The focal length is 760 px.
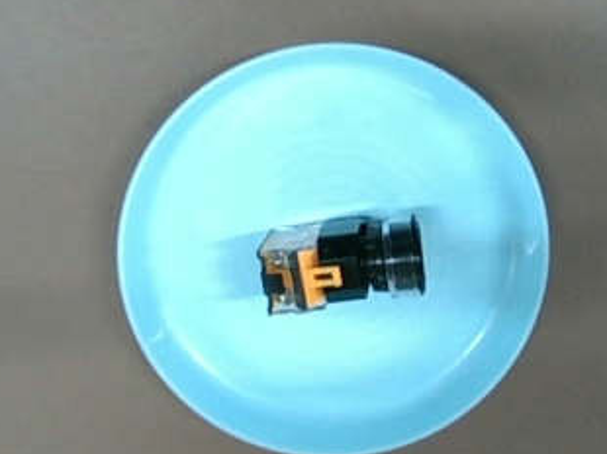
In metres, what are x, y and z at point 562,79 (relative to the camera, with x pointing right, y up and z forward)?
(0.113, 0.065, 0.329)

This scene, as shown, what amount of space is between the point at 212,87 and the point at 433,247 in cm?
12.1

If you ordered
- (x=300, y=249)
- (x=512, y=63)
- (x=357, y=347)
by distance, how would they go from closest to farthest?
(x=300, y=249)
(x=512, y=63)
(x=357, y=347)

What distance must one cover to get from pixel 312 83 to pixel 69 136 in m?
0.11

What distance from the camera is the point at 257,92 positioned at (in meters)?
0.32

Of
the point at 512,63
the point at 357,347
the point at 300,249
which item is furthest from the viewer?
the point at 357,347

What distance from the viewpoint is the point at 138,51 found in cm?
32.4

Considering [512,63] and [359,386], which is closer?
[512,63]

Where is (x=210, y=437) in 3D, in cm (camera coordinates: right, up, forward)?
(-4.5, -10.2, 36.9)

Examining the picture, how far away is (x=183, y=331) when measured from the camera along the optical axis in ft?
1.14

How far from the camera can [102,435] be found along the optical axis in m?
0.37

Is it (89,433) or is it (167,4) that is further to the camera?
(89,433)

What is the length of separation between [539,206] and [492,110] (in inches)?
1.83

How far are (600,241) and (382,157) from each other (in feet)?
0.36

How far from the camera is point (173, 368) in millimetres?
342

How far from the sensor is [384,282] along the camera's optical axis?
1.018 feet

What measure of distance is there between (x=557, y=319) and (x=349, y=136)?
133 millimetres

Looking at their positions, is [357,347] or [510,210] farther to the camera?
[357,347]

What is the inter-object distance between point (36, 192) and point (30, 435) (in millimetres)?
120

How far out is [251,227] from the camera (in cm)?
34.1

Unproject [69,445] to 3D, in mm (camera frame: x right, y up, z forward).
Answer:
(-113, -106, 369)

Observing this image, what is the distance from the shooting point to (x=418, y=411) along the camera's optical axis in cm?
35.3

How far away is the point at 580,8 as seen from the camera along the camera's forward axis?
0.32 metres
